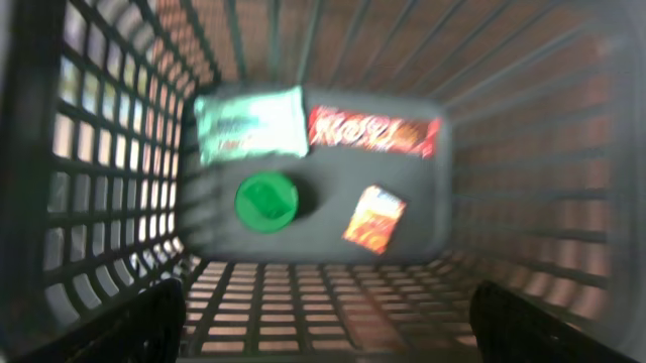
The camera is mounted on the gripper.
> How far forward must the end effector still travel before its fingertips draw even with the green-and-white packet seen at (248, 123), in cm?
31.8 cm.
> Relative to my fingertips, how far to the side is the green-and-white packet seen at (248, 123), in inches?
Left 3.7 in.
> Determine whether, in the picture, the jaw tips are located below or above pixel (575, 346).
Above.
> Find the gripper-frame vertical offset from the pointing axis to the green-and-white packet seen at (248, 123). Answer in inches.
Down 1.6 in.
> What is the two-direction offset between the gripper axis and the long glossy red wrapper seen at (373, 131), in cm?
Right 6.3 cm and down 5.8 cm.
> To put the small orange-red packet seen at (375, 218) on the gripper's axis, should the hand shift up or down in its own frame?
Down.
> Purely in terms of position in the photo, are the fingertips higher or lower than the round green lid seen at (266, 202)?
Lower.
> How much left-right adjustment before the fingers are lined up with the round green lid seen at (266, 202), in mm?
Left 60 mm.
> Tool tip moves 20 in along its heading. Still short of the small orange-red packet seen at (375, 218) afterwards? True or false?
False.
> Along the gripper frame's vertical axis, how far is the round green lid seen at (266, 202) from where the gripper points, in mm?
Down 95 mm.
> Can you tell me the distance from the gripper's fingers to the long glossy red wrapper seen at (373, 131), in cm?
35.6 cm.
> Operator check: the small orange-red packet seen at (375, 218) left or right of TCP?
Right.
